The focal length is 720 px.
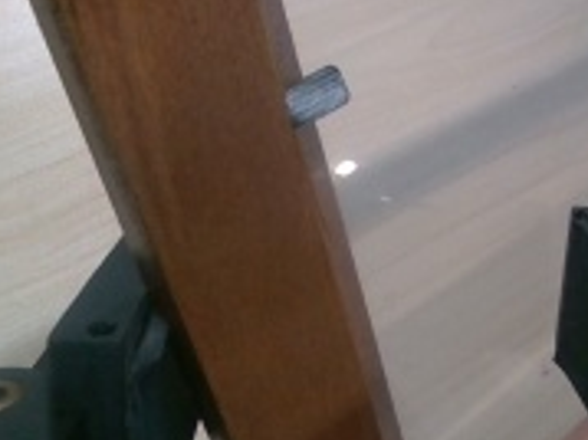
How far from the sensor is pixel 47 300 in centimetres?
18.0

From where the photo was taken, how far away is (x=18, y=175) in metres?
0.197

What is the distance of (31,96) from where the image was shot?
0.211 meters

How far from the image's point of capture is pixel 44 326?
17.6 centimetres

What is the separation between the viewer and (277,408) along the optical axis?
0.250 ft

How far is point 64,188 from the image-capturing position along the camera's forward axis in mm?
198
